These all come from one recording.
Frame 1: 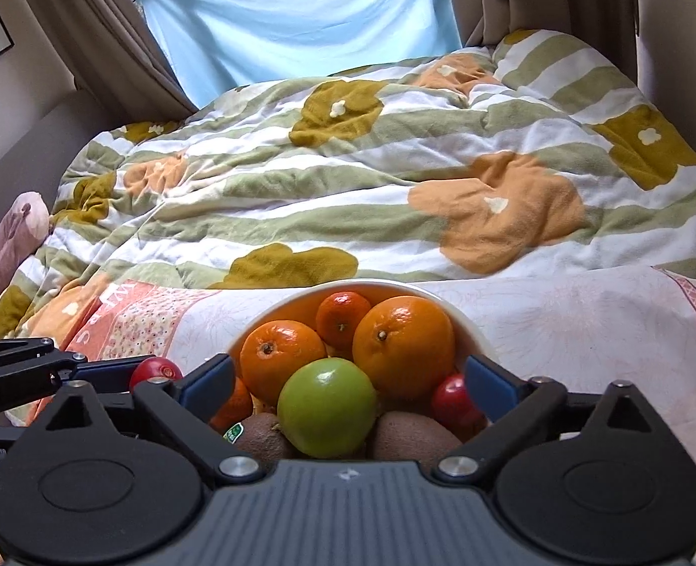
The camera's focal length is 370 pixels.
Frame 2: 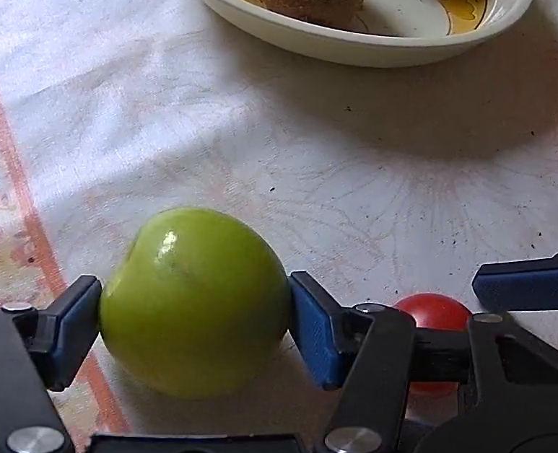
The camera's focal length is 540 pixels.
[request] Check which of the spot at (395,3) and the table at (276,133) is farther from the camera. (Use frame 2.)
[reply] The spot at (395,3)
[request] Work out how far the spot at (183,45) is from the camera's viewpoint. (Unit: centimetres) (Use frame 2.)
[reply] 23.3 cm
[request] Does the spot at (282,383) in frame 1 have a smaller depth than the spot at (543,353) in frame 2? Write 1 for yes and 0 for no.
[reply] 0
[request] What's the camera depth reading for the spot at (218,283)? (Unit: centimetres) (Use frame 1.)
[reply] 65.2 cm
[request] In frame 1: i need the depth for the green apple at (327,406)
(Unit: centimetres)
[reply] 18.6 cm
